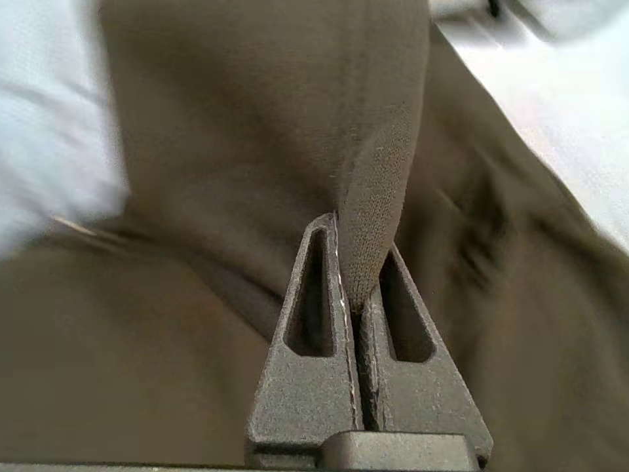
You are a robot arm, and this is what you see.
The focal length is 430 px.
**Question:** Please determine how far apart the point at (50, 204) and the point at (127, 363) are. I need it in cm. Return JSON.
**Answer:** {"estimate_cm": 16.6}

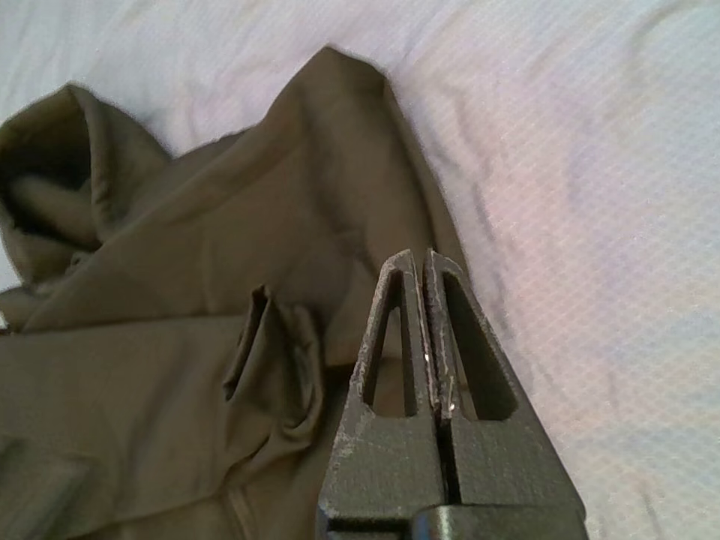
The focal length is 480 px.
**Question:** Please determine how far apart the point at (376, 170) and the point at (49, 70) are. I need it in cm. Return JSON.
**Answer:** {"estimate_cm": 52.0}

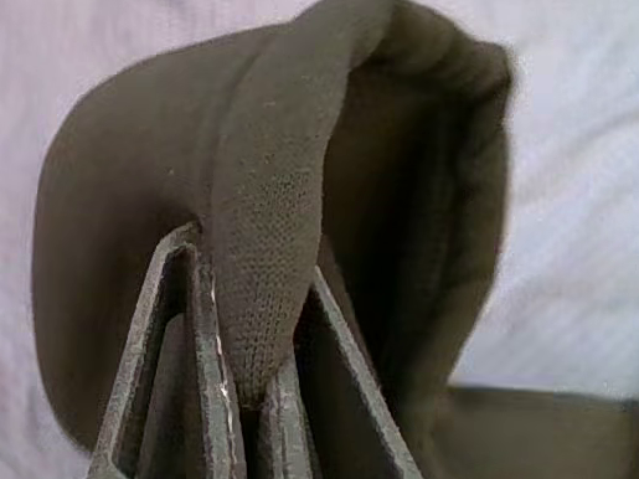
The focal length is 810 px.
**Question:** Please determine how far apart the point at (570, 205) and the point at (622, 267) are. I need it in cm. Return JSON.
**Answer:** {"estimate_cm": 4.6}

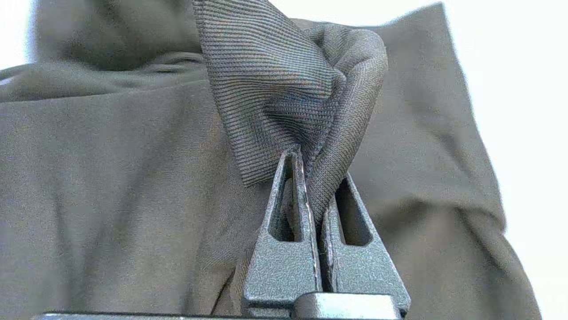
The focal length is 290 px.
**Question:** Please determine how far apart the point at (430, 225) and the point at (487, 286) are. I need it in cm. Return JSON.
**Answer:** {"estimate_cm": 8.2}

